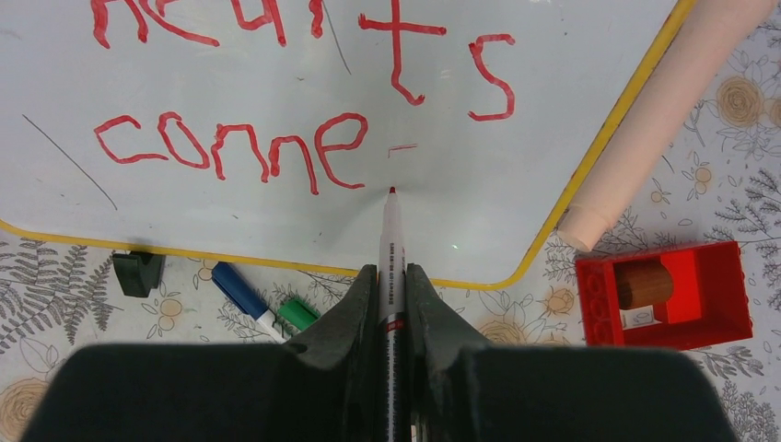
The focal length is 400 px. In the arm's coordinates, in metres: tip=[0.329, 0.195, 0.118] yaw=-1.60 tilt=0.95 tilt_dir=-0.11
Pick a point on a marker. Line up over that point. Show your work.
Marker: at (226, 278)
Where the gripper would land: (392, 274)
Gap right in the image ≈ -0.093 m
Gap up in the image ≈ -0.007 m
Image right, in the arm's axes = (cos(yaw), sin(yaw)) = (cos(-1.60), sin(-1.60)) = (-0.029, -1.000)
Image up, in the arm's axes = (-sin(yaw), cos(yaw)) = (1.000, -0.029)
Move = gap right × image right + gap up × image up = -0.093 × (-0.029, -1.000) + (-0.007) × (1.000, -0.029) = (-0.004, 0.093) m
New position = tip + move = (0.329, 0.195) + (-0.004, 0.093) = (0.325, 0.288) m
Length of the move = √((-0.004)² + 0.093²) = 0.093 m
Lined up already (within 0.02 m)? 0.093 ≥ 0.02, so no
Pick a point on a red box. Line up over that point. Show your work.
Red box: at (704, 313)
Where the gripper would land: (392, 274)
Gap right in the image ≈ 0.225 m
Gap up in the image ≈ -0.033 m
Image right, in the arm's axes = (cos(yaw), sin(yaw)) = (cos(-1.60), sin(-1.60)) = (-0.029, -1.000)
Image up, in the arm's axes = (-sin(yaw), cos(yaw)) = (1.000, -0.029)
Move = gap right × image right + gap up × image up = 0.225 × (-0.029, -1.000) + (-0.033) × (1.000, -0.029) = (-0.040, -0.224) m
New position = tip + move = (0.329, 0.195) + (-0.040, -0.224) = (0.289, -0.029) m
Length of the move = √((-0.040)² + (-0.224)²) = 0.228 m
Lined up already (within 0.02 m)? 0.228 ≥ 0.02, so no
